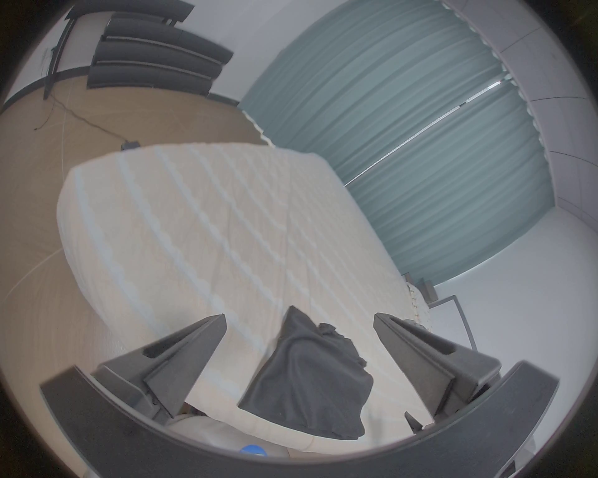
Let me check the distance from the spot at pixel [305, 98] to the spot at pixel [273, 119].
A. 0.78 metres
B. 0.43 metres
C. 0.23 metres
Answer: B. 0.43 metres
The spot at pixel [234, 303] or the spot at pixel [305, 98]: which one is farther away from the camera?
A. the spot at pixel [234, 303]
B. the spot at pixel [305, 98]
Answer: B. the spot at pixel [305, 98]
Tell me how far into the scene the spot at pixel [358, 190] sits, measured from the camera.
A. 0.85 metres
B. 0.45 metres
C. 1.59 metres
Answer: C. 1.59 metres
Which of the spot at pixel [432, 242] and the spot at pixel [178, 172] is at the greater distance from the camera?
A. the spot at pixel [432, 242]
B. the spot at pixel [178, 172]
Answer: A. the spot at pixel [432, 242]
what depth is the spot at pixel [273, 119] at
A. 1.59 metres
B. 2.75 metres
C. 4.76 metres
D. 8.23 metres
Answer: A. 1.59 metres
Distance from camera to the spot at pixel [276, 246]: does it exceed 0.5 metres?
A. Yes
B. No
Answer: B. No
